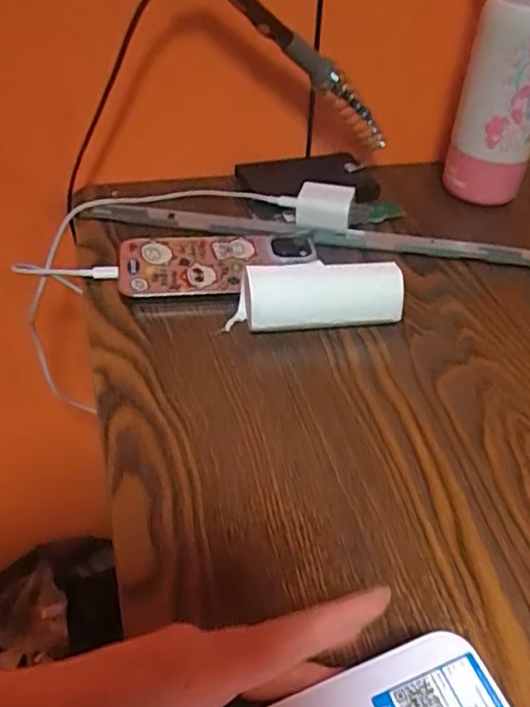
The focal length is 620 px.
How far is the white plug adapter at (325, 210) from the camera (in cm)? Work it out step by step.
Edge pixels: (295, 204), (352, 204)
Real span ≈ 4.6 cm
Span in the image = 352 − 295 = 57 px
Distance = focal length × real span / span in the image = 620 × 4.6 / 57 = 50.0 cm
